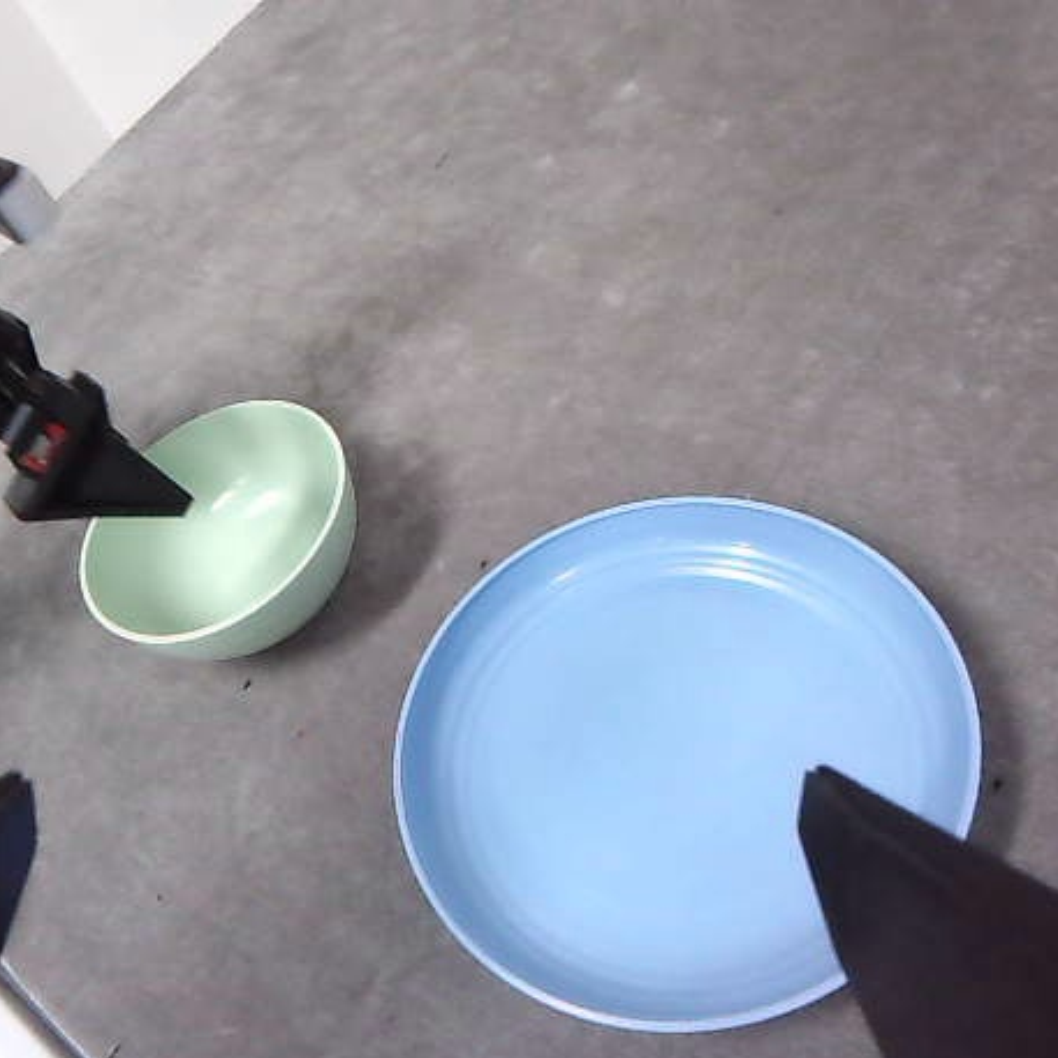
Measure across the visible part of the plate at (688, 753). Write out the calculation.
Real span: about 19.5 cm
Edges: (500, 976), (859, 540)
Apparent span = sqrt((859 - 500)^2 + (976 - 540)^2) = 565 px
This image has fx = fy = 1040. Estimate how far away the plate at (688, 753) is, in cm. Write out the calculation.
Distance = focal length * real span / apparent span = 1040 * 19.5 / 565 = 35.9 cm
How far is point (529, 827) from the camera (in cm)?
38.4
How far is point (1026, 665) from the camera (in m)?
0.356
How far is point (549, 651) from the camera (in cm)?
41.6
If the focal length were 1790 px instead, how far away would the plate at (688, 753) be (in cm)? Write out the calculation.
Distance = focal length * real span / apparent span = 1790 * 19.5 / 565 = 61.8 cm
